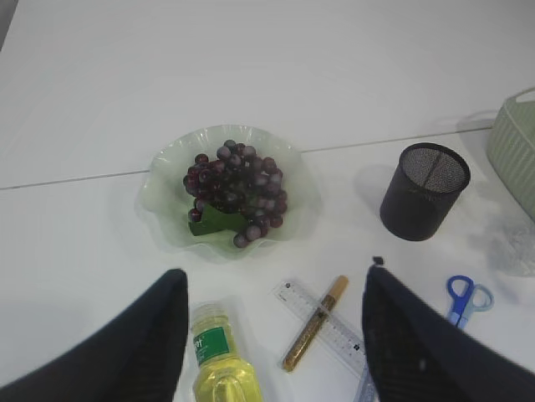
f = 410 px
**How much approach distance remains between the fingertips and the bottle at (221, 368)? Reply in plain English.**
Roughly 202 mm ahead of the tips.

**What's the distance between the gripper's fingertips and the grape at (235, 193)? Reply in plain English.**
Roughly 409 mm.

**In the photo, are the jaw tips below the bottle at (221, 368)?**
No.

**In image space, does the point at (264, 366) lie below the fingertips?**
Yes.

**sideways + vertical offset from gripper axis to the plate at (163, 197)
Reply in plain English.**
Go 141 mm left and 131 mm down.

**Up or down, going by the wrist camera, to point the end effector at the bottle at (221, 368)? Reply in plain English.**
Needs to go down.

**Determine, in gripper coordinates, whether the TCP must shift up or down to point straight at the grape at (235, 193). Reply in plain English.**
It's down in the gripper's frame.

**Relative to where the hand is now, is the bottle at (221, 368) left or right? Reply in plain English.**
I'm going with left.

